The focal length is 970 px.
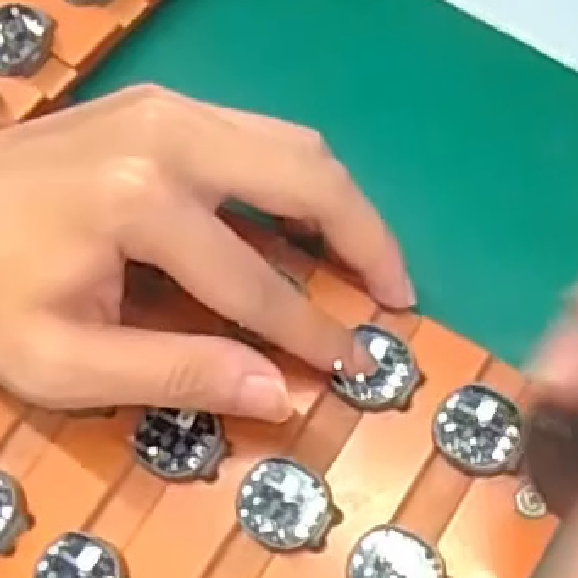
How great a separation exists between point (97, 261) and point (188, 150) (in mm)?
41

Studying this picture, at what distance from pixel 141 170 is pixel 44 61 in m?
0.146

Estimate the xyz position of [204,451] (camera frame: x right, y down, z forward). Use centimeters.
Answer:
(-2.5, 5.0, 30.4)

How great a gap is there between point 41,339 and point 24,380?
0.039 feet

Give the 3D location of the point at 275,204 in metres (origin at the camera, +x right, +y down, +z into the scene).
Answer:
(-0.003, -0.025, 0.285)

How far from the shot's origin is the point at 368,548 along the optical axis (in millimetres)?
287

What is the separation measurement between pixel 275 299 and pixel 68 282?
0.058 meters

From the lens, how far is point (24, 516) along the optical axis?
1.010ft

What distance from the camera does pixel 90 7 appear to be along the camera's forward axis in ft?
1.258

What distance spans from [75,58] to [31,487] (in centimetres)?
16.3

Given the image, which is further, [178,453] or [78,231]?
[178,453]

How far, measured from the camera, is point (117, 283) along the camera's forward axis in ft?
0.911

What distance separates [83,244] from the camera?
25.6cm

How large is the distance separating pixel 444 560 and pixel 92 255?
0.436ft

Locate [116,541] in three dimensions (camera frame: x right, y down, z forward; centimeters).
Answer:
(-5.1, 7.6, 30.2)

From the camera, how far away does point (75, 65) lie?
0.379m

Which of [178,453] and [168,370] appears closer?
[168,370]

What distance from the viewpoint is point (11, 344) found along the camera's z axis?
261 millimetres

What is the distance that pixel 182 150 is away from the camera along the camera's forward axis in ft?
0.899

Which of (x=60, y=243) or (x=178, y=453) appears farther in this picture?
(x=178, y=453)

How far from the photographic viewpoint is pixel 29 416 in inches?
12.72
